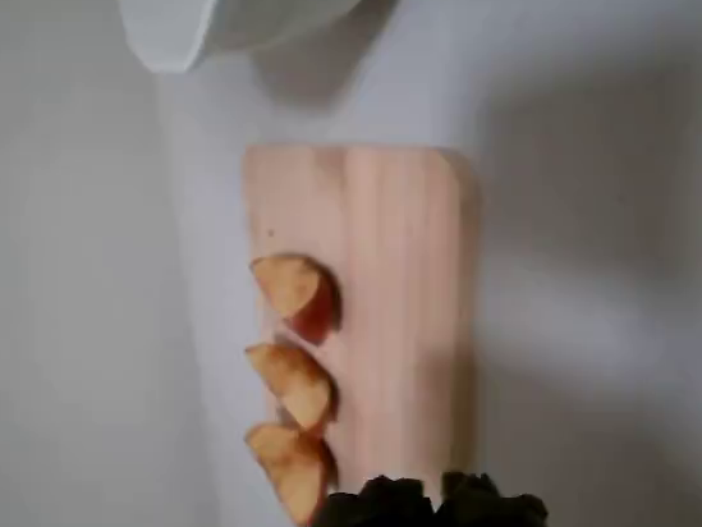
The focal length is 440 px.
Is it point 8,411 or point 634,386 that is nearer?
point 634,386

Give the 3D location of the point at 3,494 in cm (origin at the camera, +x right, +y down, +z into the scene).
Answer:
(-15.1, 10.0, 17.8)

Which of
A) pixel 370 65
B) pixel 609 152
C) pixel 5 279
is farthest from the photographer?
pixel 5 279

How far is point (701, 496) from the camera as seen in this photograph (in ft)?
0.201

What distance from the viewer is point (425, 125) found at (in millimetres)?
86

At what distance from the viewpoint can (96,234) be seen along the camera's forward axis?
0.607 ft

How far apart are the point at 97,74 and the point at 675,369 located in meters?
0.204

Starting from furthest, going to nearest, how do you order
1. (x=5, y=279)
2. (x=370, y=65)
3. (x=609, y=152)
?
(x=5, y=279)
(x=370, y=65)
(x=609, y=152)

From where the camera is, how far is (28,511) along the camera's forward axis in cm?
18.5

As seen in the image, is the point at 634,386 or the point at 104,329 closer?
the point at 634,386

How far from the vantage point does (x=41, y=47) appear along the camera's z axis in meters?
0.165

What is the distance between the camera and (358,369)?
0.105 metres

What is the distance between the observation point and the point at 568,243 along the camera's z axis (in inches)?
2.75

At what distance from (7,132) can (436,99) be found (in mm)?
163

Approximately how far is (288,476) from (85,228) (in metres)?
0.136

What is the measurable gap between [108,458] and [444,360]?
0.640 feet

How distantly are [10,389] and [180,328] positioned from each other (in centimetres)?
7.2

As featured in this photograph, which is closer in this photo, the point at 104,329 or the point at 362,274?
the point at 362,274

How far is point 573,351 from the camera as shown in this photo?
0.072 m

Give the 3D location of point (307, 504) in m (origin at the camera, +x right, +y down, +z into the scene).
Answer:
(-0.011, 0.063, 0.111)

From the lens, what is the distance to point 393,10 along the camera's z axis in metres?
0.087

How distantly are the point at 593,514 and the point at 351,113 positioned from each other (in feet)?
0.295

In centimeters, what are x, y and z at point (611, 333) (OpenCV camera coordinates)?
(3.9, 1.0, 6.7)
